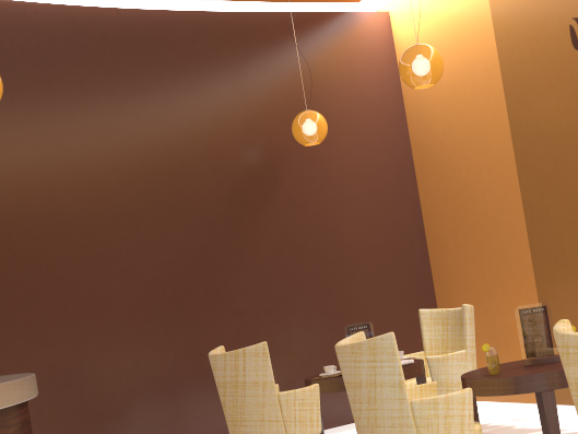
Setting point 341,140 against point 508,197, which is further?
point 341,140

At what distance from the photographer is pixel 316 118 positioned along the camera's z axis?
7.95 m

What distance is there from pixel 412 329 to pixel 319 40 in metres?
2.76

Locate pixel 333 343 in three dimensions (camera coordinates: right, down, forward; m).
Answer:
(0.40, 1.12, 8.49)

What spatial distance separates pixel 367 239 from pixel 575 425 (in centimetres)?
264

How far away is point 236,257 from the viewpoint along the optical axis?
323 inches

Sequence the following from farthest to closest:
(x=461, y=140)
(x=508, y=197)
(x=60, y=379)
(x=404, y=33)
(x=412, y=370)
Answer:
(x=404, y=33), (x=461, y=140), (x=508, y=197), (x=60, y=379), (x=412, y=370)

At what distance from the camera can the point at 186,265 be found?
7955mm

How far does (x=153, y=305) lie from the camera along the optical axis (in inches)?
305

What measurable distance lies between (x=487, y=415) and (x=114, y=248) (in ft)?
11.3

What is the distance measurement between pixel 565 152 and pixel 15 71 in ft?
13.5

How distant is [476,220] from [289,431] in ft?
9.65

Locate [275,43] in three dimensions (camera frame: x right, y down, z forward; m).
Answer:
(-0.11, -1.53, 8.69)

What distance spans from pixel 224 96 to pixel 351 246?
172 centimetres

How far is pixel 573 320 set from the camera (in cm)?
723

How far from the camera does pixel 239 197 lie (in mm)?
8293

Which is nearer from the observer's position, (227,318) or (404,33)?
(227,318)

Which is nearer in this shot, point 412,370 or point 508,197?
point 412,370

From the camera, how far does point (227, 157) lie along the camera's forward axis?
8297 mm

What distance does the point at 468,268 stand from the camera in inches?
333

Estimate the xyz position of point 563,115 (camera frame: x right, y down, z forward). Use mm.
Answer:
(2028, -752, 7124)

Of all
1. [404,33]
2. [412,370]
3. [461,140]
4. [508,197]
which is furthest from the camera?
[404,33]

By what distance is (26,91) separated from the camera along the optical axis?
743 cm
